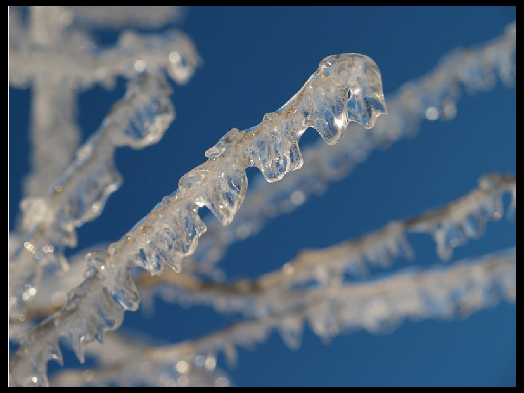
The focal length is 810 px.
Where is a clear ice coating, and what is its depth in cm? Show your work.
Location: (211, 193)
Edge pixels: (11, 368), (373, 61)
Size in pixels = sqrt((373 - 11)^2 + (368 - 61)^2) = 475 px
True size ≈ 14.1 cm
Distance from the camera = focal length * true size / size in pixels = 810 * 14.1 / 475 = 24.0 cm
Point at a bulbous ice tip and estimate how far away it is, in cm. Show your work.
Location: (358, 84)
Edge pixels: (339, 54), (376, 117)
Size in pixels = sqrt((376 - 339)^2 + (117 - 54)^2) = 73 px
True size ≈ 2.1 cm
Distance from the camera = focal length * true size / size in pixels = 810 * 2.1 / 73 = 23.3 cm
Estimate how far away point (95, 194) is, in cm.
29.7
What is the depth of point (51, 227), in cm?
29.6
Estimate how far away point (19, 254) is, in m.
0.29
